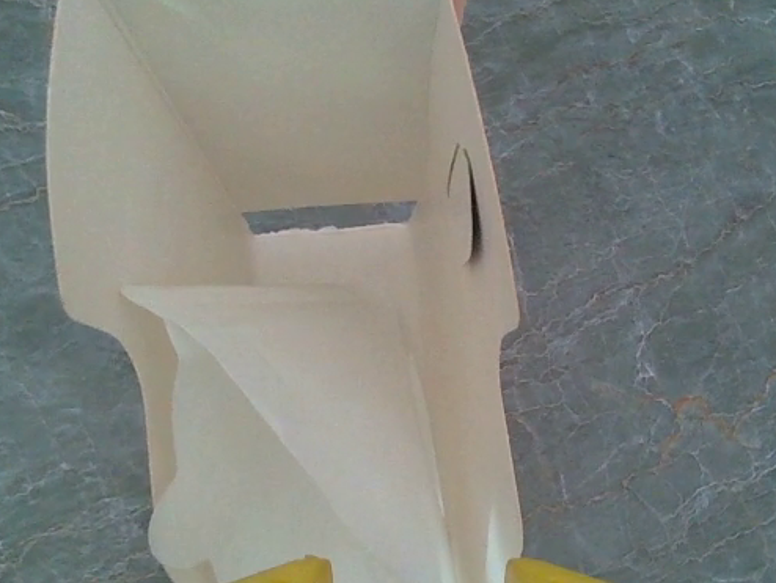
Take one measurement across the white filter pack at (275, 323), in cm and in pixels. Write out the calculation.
Physical span ≈ 6.5 cm
Edge pixels: (90, 326), (519, 320)
Span in the image = sqrt((519 - 90)^2 + (326 - 320)^2) = 429 px
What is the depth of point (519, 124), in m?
0.24
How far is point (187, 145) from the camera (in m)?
0.13
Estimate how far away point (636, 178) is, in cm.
25.1
